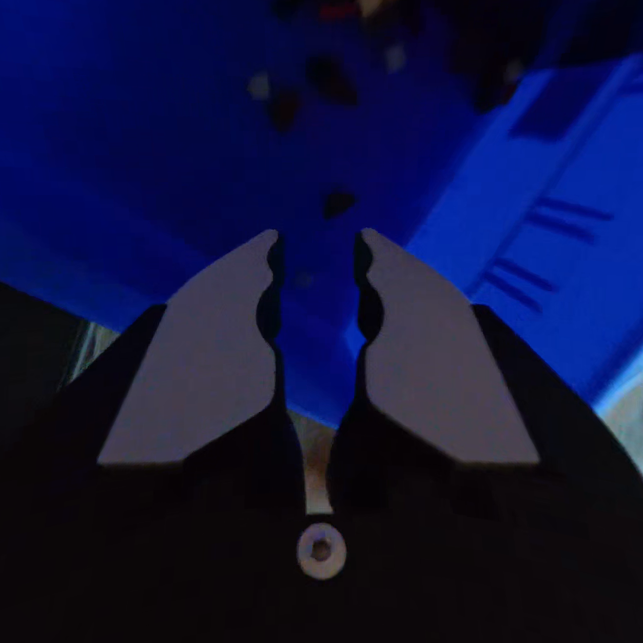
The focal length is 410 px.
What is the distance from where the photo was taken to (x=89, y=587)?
0.05 m

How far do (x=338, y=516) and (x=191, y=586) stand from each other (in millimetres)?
18

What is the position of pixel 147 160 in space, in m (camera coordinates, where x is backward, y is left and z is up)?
(-0.151, 0.067, 0.063)

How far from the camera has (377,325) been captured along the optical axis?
95 mm

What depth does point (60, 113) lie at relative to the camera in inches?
5.51

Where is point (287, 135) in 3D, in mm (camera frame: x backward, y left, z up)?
(-155, 13, 75)

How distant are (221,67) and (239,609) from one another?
6.16 inches

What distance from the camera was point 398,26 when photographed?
14.1 cm

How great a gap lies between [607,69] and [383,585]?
153 millimetres

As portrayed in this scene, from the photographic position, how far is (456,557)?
0.174 ft

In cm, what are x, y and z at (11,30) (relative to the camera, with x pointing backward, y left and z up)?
(-12.6, 10.4, 9.8)

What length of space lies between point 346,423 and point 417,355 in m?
0.07

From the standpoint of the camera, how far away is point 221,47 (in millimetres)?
137

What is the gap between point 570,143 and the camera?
12.2 centimetres

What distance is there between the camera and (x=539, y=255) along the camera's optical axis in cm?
12.1

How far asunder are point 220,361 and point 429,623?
5.1 cm

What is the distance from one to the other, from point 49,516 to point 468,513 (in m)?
0.06

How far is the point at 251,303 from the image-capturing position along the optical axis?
0.307ft
